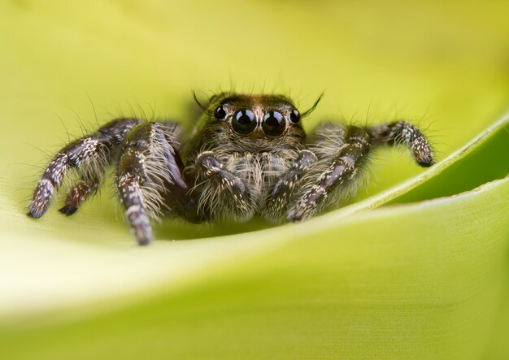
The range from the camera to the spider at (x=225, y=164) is 0.039 m.
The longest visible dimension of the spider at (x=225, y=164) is 0.017 m.
